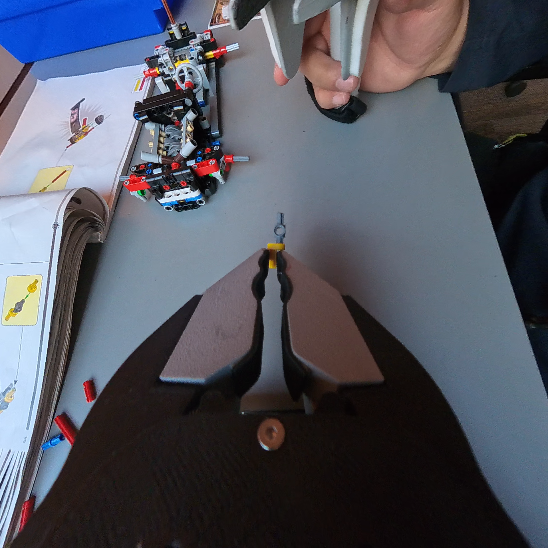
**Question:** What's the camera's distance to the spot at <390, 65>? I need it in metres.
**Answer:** 0.204

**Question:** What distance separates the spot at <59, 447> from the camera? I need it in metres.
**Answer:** 0.163

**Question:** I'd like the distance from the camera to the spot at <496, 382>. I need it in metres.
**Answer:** 0.133

